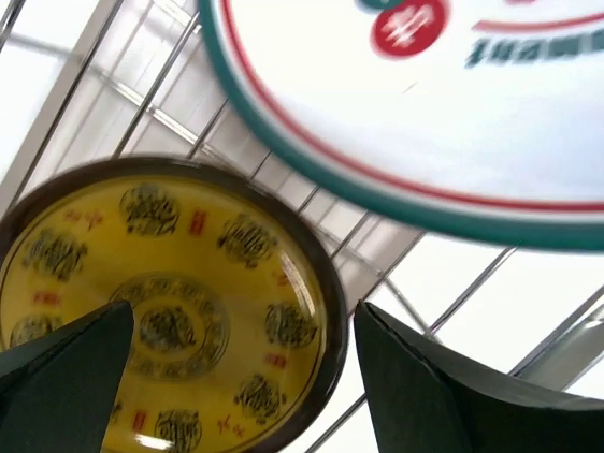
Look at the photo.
[request] Could you tell me how far to the left or right the plate at (230, 283) is from the fingers? (in cm)
[reply] left: 0.6 cm
[request] How far must the end effector move forward until its tips are level with the plate at (230, 283)? (in cm)
[reply] 2.4 cm
